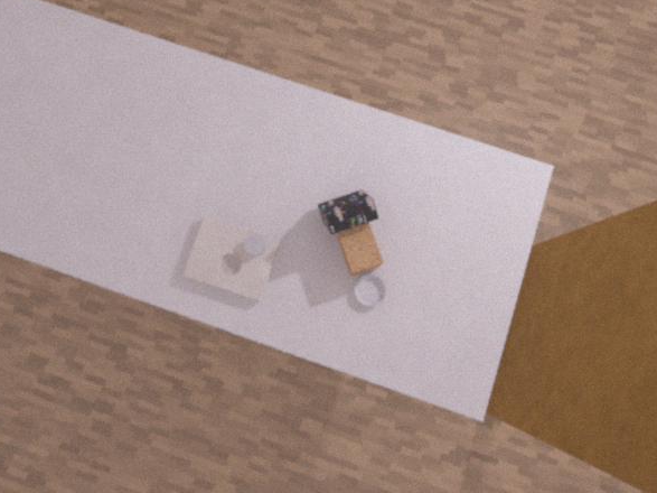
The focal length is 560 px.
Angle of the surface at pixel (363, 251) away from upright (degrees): 90
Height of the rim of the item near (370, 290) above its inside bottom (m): 0.012
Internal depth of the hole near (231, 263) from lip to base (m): 0.012
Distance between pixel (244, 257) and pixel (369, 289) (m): 0.255
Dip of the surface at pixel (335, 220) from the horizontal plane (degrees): 25
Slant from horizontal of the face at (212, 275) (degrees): 0
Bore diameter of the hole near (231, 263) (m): 0.043
